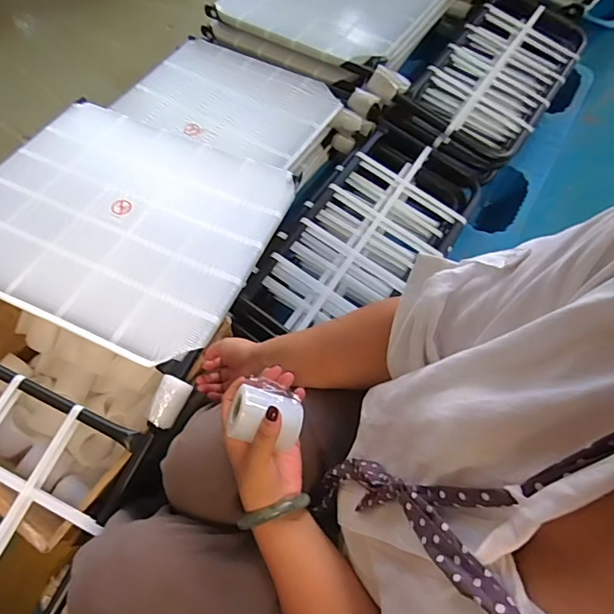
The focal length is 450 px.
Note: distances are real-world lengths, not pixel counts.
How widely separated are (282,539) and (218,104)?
899 mm

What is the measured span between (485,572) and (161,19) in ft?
6.33

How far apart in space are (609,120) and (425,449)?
5.461 ft

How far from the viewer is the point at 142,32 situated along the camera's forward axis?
157.3 cm

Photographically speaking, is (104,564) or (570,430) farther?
(104,564)

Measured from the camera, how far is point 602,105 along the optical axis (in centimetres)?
152.5

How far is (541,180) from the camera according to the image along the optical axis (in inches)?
43.84

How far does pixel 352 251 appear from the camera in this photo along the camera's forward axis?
884mm

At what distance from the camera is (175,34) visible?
1.64m

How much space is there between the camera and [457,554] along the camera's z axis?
269 millimetres

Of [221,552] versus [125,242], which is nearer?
[221,552]

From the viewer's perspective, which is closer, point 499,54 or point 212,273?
point 212,273

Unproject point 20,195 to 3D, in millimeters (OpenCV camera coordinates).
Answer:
(-526, -204, 765)

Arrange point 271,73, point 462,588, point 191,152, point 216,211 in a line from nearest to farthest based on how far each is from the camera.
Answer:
point 462,588 < point 216,211 < point 191,152 < point 271,73

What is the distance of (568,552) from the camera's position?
0.804 feet

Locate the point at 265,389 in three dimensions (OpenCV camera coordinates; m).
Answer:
(-0.044, 0.082, 0.451)

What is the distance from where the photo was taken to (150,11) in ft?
5.21

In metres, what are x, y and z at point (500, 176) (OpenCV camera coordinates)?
(0.476, -0.329, 1.187)

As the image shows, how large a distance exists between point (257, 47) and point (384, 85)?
34.8 cm

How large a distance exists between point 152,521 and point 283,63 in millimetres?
1037

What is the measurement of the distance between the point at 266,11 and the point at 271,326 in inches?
32.64

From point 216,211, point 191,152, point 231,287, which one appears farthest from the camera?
point 191,152

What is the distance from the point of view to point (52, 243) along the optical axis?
2.356 ft
